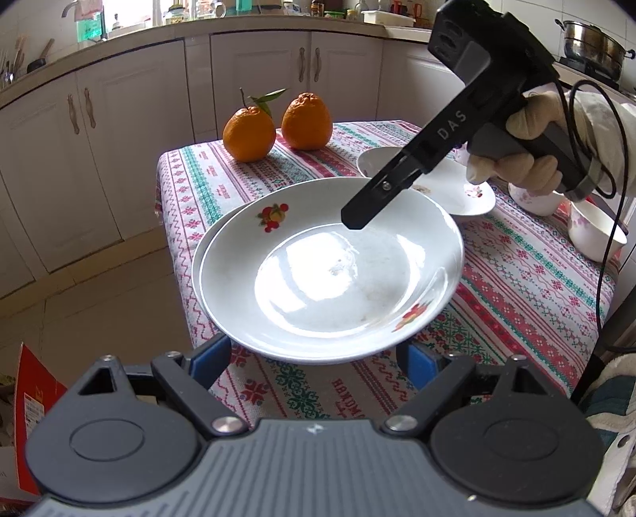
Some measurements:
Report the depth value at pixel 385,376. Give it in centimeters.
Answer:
17.7 cm
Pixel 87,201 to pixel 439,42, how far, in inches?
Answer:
43.2 in
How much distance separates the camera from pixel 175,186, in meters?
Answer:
0.349 m
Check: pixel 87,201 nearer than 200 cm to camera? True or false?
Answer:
true
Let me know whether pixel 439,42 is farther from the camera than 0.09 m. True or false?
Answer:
true
